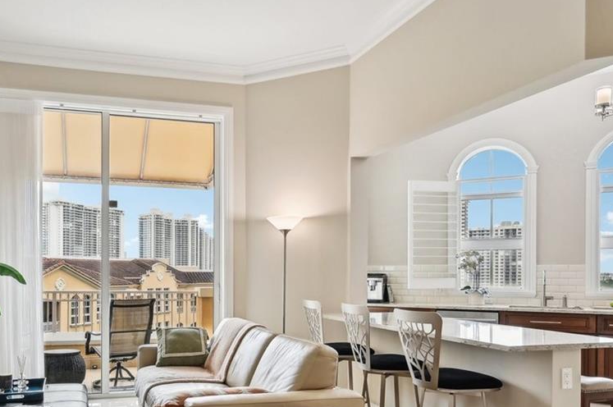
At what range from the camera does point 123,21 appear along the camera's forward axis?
472cm

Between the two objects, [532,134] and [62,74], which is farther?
[532,134]

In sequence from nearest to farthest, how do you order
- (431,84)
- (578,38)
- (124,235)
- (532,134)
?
(578,38) → (431,84) → (124,235) → (532,134)

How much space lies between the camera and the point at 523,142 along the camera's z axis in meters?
6.73

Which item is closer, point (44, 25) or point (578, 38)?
point (578, 38)

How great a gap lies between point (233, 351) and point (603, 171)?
4.49m

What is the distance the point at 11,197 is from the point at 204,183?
1912mm

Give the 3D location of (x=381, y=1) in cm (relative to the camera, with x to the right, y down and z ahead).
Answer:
(52, -153, 472)

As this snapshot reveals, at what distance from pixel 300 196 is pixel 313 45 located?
4.60 feet

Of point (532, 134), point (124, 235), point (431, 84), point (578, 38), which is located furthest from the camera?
point (532, 134)

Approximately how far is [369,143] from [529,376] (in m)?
2.60

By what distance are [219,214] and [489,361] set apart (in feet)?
9.94

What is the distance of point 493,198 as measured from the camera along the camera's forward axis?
6.77 meters

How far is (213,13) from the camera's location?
4.68 metres

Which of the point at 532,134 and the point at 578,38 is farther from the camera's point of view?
the point at 532,134

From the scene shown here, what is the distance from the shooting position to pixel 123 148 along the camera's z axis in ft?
18.2

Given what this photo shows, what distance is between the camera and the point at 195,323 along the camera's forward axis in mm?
5748

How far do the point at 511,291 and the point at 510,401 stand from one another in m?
3.25

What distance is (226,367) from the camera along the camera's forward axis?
4.07 metres

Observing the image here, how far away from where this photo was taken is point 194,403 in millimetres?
2621

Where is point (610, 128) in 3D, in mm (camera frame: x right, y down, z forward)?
(3028, -704, 6473)

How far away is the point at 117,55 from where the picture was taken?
539 cm

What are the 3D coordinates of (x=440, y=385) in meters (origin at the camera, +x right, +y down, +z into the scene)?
(0.75, 1.06, 3.27)
